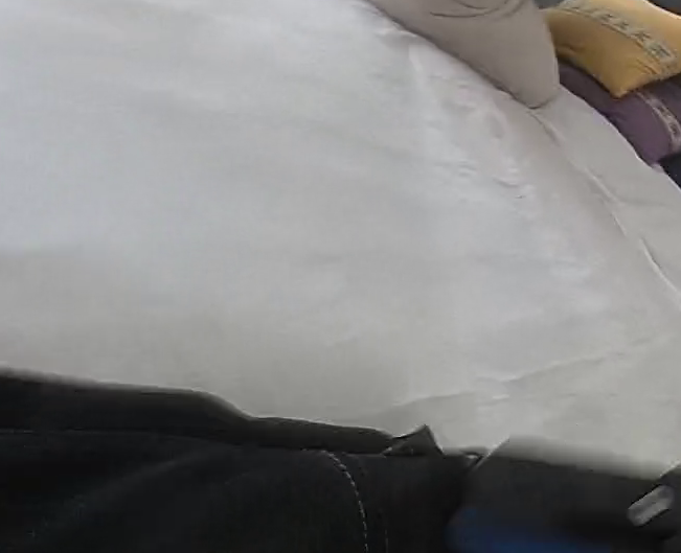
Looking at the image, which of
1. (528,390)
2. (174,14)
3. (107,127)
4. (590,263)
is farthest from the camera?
(590,263)

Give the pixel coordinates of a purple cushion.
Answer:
(656,111)

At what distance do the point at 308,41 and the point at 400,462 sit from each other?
0.520m

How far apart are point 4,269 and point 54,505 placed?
97 millimetres

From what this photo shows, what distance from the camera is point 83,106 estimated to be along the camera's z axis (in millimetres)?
288

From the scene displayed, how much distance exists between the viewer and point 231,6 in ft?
1.865

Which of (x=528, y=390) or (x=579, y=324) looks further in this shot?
(x=579, y=324)

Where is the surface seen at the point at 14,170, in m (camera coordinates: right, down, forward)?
(-0.121, -0.046, 0.225)

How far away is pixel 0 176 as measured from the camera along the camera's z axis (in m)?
0.218

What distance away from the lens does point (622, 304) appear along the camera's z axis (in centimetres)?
68.4

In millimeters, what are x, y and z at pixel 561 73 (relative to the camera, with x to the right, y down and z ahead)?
(507, -461, 1327)

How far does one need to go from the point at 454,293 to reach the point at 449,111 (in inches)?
16.97

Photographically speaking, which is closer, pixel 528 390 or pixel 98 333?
pixel 98 333

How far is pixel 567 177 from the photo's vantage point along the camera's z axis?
986 mm

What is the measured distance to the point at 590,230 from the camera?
32.53 inches

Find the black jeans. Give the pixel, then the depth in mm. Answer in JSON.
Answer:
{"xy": [107, 550], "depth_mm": 119}

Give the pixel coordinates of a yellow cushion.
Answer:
(633,38)

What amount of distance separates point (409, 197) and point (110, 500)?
356 mm

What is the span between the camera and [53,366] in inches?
6.73

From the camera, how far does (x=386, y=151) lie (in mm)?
496
